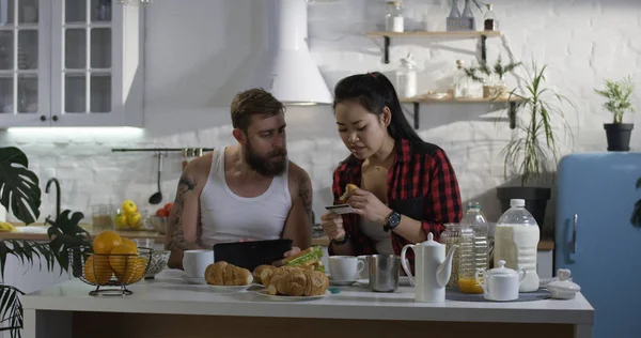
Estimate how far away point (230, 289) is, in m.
2.74
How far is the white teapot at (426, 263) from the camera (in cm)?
253.1
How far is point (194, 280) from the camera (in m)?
2.92
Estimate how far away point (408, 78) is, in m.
5.55
